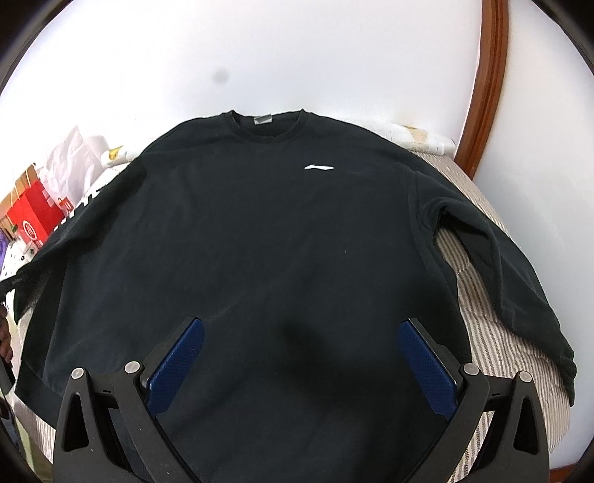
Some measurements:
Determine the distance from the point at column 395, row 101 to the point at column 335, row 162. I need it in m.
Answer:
Roughly 0.28 metres
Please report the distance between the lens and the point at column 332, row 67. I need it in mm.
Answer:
Roughly 385 millimetres
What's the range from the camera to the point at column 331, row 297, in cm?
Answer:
Roughly 21 centimetres
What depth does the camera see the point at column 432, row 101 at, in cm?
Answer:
Roughly 43 centimetres
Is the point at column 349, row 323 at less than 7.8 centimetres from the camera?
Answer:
No
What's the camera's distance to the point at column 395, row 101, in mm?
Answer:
Roughly 443 millimetres
